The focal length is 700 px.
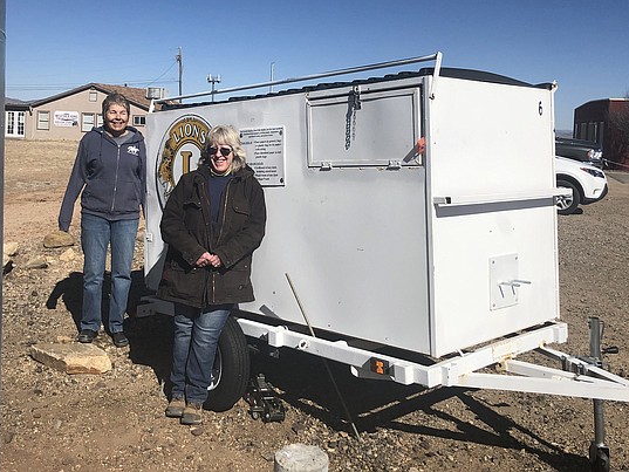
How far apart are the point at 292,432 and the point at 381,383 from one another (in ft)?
3.72

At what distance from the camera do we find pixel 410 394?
17.1 feet

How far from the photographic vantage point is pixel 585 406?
5.06m

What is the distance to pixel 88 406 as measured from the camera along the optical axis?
481 cm

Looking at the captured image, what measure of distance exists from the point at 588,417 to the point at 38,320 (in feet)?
16.2

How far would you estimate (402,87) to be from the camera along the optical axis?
146 inches

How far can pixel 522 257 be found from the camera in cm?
429

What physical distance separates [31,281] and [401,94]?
223 inches

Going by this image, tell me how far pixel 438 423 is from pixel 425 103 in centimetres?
228

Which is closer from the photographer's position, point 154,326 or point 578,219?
point 154,326

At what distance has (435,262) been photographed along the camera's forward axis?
3672mm

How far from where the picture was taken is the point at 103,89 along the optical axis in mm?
54369

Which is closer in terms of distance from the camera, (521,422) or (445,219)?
(445,219)

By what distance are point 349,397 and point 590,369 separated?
1.79m

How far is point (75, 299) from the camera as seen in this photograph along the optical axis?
290 inches

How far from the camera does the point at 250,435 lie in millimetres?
4453

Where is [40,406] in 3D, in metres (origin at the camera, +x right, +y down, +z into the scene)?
(-1.90, 1.18, 4.78)

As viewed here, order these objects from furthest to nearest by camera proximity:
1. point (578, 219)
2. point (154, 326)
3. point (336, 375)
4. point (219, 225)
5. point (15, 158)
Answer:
point (15, 158) → point (578, 219) → point (154, 326) → point (336, 375) → point (219, 225)

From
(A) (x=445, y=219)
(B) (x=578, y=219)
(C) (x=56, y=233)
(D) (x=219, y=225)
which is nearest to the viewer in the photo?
(A) (x=445, y=219)

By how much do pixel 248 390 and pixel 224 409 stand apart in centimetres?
30

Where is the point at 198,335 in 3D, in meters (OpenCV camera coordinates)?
(-0.75, 0.65, 4.50)

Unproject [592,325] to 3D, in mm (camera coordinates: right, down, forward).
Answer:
(1666, 534, 4228)
